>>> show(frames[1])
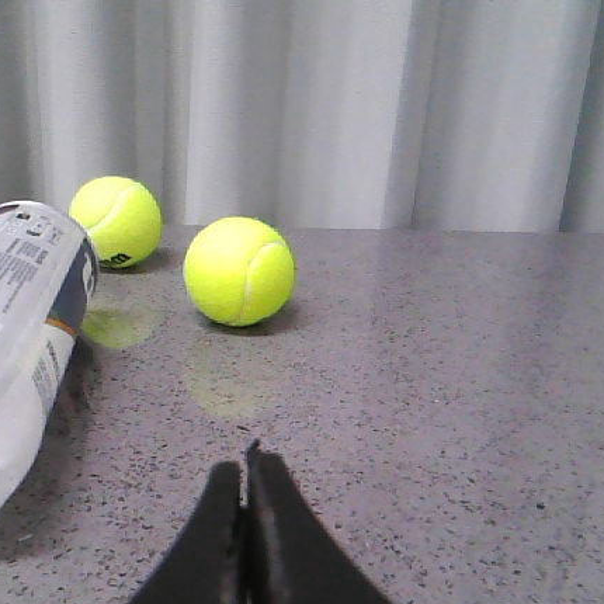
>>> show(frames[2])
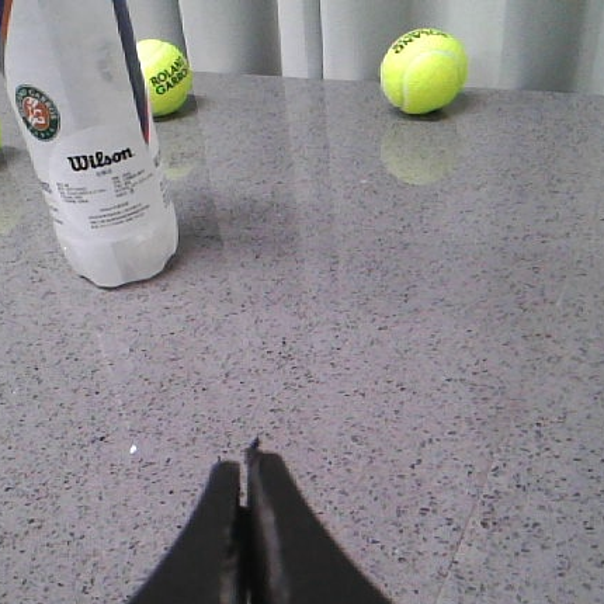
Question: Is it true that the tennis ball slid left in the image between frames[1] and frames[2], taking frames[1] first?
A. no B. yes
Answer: A.

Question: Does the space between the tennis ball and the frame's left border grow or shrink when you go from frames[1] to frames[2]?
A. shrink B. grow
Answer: B.

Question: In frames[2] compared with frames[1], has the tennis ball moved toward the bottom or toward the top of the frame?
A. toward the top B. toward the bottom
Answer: A.

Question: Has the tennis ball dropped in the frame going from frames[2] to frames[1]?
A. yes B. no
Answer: A.

